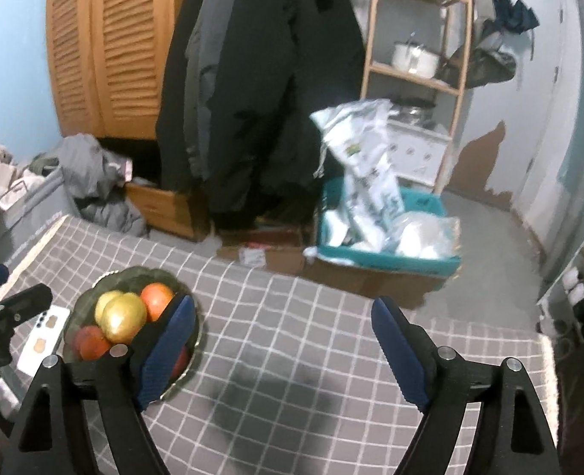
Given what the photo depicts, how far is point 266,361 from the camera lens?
33.0 cm

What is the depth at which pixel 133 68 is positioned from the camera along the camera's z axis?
1.879ft

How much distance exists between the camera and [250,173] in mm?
655

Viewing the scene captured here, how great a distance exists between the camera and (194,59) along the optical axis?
476 millimetres

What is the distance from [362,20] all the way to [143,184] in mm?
1061

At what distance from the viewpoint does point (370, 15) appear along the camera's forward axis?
513mm

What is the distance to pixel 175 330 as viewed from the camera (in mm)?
90

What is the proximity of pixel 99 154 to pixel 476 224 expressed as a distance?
1865mm

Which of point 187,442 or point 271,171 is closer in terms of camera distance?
point 187,442

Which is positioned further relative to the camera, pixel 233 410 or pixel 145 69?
pixel 145 69

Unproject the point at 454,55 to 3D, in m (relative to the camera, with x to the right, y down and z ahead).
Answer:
(0.555, -0.600, 0.602)

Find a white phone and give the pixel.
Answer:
[43,339]

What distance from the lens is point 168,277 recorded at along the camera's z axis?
389 millimetres

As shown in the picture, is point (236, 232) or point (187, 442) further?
point (236, 232)

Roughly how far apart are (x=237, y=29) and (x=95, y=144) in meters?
0.65

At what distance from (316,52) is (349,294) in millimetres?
520

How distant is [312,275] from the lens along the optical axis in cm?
62.5

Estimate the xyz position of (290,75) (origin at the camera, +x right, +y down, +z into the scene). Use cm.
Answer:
(-0.1, -36.2, 51.1)
